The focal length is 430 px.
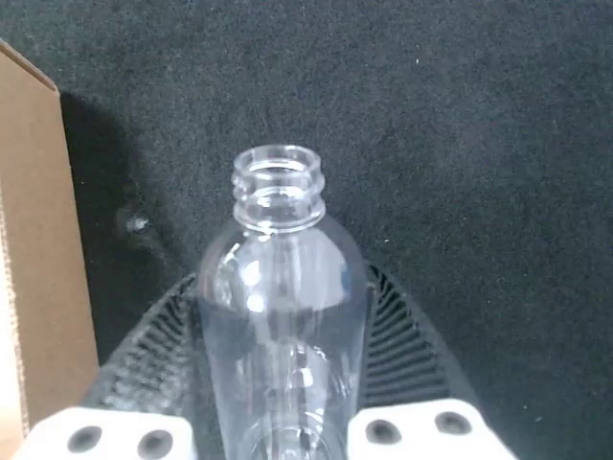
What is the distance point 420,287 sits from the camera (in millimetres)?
175

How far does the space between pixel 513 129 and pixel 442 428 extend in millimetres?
142

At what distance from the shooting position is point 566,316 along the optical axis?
0.557ft

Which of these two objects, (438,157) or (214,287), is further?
(438,157)

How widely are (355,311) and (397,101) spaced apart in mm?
108

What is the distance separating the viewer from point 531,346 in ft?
0.555

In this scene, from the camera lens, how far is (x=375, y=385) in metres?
0.090

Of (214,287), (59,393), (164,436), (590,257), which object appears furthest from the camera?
(590,257)

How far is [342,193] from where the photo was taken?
181mm

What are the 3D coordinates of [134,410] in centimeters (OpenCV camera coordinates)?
(-3.2, 3.5, 8.4)

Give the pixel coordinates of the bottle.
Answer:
[283,298]

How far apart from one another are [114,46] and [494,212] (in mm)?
180

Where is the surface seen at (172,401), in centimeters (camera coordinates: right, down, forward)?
(-2.6, 3.5, 8.8)

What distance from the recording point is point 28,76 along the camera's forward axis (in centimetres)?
16.9

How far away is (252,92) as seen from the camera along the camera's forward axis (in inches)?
7.45

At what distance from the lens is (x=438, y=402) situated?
0.269 ft

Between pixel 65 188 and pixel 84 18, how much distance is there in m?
0.081

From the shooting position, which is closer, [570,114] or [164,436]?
[164,436]
